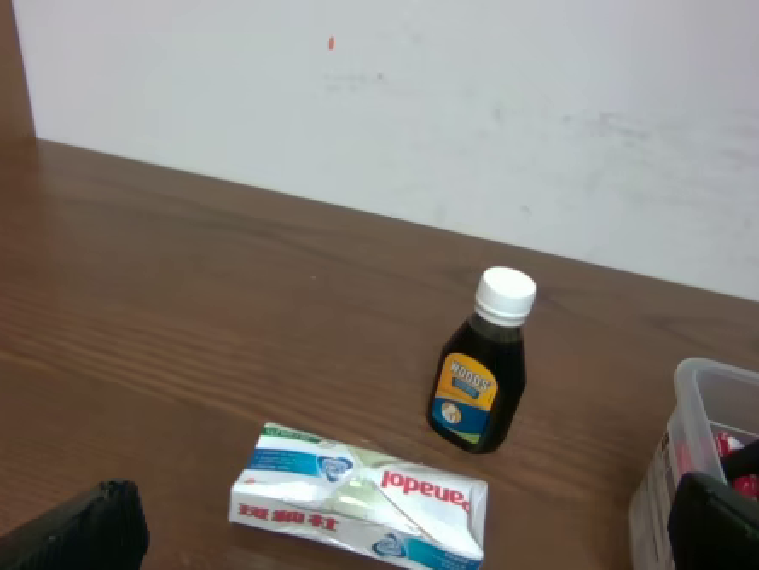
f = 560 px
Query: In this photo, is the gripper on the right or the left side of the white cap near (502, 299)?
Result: left
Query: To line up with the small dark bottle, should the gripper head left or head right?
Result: right
